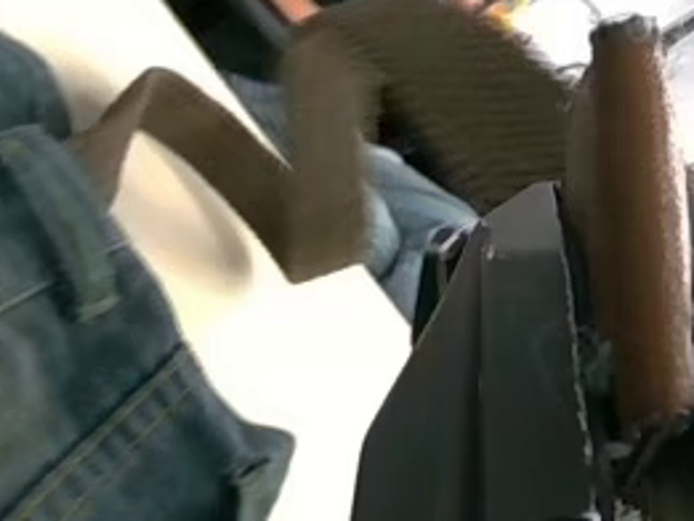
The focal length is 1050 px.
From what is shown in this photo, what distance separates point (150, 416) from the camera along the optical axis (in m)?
0.301

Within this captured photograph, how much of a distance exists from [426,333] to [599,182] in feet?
0.052

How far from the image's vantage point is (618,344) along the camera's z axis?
2.70 inches

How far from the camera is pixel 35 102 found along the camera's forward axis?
1.229ft

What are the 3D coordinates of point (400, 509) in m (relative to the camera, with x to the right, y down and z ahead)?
(0.003, 0.015, 0.064)

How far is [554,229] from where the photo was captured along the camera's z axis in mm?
78

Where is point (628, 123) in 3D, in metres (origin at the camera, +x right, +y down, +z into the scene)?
(0.019, -0.009, 0.068)

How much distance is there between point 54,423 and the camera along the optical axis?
27.9 centimetres

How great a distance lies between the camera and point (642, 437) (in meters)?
0.069

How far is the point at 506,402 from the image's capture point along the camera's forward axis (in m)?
0.065

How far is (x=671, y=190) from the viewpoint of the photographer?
6.9cm

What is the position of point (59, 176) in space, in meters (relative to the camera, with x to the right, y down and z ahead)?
(-0.079, -0.024, 0.306)

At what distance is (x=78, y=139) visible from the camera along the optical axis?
1.274ft
